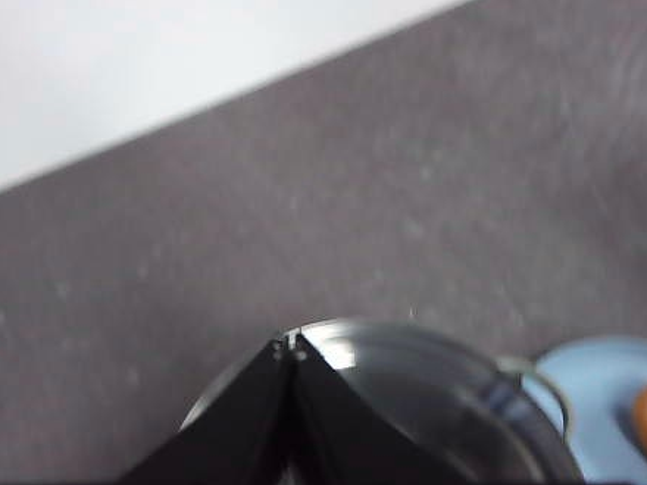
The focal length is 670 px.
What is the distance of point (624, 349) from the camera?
0.59 metres

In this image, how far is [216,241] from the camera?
71.9 centimetres

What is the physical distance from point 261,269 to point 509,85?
41.9cm

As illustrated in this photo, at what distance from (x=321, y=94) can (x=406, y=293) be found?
0.34 meters

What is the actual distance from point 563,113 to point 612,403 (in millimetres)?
388

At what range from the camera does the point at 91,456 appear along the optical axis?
0.56 meters

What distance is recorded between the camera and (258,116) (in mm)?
860

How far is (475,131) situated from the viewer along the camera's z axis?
0.81 metres

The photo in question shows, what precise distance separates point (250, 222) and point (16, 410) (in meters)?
0.30

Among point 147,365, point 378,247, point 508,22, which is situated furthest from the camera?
point 508,22

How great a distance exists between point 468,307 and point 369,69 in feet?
1.34

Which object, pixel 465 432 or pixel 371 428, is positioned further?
pixel 465 432

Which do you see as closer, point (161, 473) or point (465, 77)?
point (161, 473)

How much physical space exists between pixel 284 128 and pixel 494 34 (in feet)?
1.12

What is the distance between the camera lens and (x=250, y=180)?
0.78m

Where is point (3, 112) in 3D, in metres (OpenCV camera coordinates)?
(-0.357, -0.146, 0.728)

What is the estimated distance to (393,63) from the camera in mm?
918

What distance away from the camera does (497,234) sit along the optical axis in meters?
0.70

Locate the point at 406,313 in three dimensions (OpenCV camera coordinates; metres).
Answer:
(0.079, 0.068, 0.643)

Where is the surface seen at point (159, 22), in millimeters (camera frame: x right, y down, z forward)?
(-190, -256, 760)

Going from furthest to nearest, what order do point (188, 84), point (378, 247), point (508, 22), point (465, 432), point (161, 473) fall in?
1. point (508, 22)
2. point (188, 84)
3. point (378, 247)
4. point (465, 432)
5. point (161, 473)

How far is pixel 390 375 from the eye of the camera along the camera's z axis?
0.49 m

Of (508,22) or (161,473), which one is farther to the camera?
(508,22)
